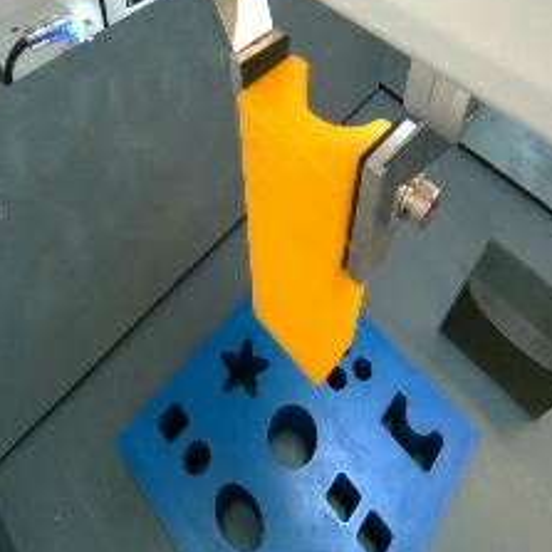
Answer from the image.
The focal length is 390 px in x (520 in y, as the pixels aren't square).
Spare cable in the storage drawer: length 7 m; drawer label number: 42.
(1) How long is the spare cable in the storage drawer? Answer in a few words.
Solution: 7 m long
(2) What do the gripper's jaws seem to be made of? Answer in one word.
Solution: Metal
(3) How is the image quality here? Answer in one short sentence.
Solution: The photo is evenly lit but low in resolution and a little soft.
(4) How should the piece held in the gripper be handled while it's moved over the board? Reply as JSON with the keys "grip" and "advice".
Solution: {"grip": "firm, from both sides", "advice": "Keep it steady and line it up with a matching hole before lowering it."}
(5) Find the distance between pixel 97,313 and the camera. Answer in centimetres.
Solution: Relative to the camera, pixel 97,313 sits at a depth of 40 centimetres.
